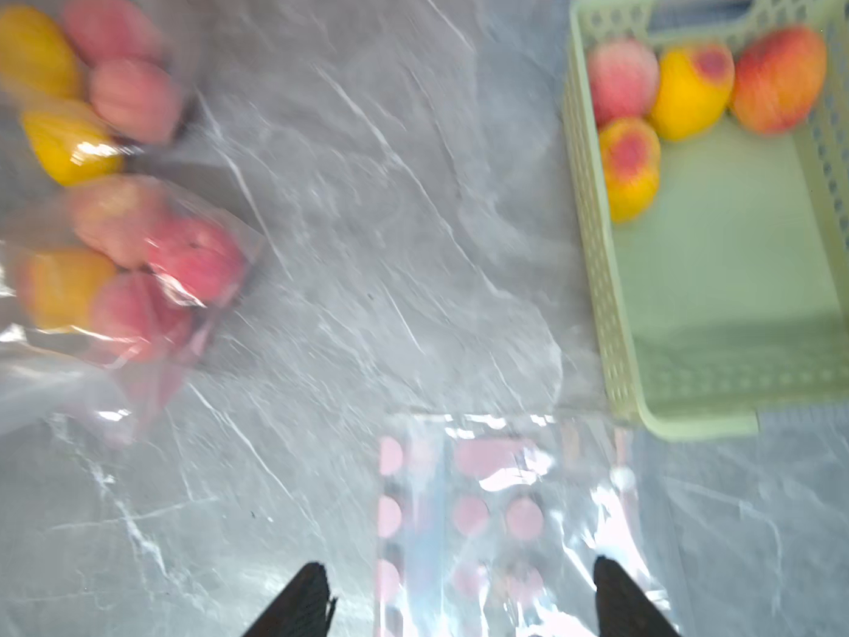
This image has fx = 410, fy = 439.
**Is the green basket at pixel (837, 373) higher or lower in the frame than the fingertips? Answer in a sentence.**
In the frame, the green basket at pixel (837, 373) appears higher than the fingertips.

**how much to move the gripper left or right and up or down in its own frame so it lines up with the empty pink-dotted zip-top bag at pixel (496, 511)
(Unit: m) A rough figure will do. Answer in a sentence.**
Shift 0.03m right and 0.15m down.

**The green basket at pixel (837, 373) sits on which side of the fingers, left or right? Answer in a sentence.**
I'd say right.

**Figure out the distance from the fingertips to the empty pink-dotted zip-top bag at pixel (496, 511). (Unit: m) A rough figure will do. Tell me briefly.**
Something like 0.22m.

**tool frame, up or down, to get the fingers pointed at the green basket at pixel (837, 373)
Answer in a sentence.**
Move the gripper down.

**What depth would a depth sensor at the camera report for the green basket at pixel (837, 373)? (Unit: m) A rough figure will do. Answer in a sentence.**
That's 0.31m.

